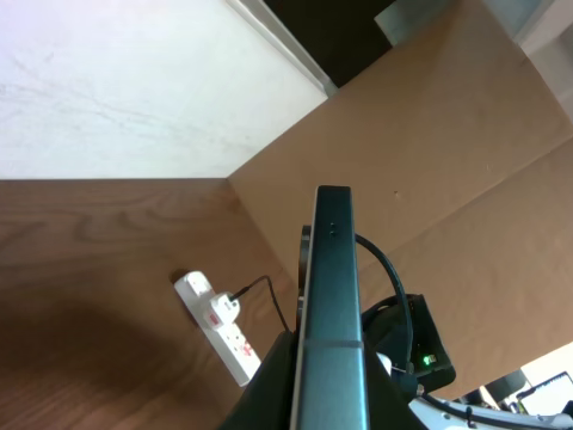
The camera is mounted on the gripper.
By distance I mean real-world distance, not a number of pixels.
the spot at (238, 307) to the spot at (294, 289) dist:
40 cm
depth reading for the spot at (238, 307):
66 cm
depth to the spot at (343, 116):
96 cm
